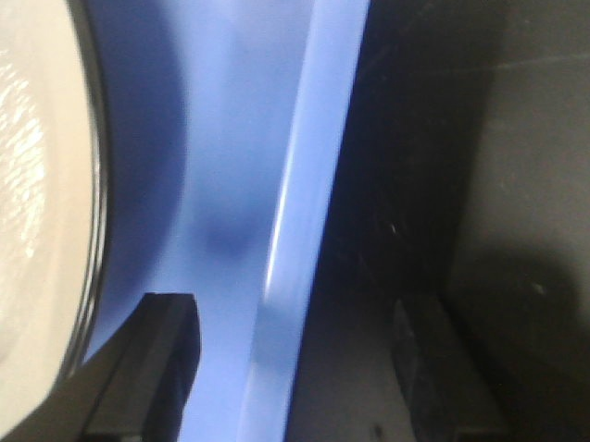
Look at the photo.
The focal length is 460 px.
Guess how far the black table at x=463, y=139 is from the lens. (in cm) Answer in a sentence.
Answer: The z-distance from the camera to the black table at x=463, y=139 is 11.5 centimeters.
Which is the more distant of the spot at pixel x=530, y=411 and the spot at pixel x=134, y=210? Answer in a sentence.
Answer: Checking the spot at pixel x=530, y=411 against the spot at pixel x=134, y=210, the farther from the camera turns out to be the spot at pixel x=134, y=210.
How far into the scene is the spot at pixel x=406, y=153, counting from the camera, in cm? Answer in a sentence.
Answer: The spot at pixel x=406, y=153 appears at a camera distance of 12.3 centimeters.
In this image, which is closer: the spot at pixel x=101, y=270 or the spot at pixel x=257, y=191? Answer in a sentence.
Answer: Of the spot at pixel x=257, y=191 and the spot at pixel x=101, y=270, the one nearer the lens is the spot at pixel x=101, y=270.
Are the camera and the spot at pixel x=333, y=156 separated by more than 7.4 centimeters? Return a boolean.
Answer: true
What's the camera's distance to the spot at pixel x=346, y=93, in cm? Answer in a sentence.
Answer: The distance between the lens and the spot at pixel x=346, y=93 is 10.8 centimeters.
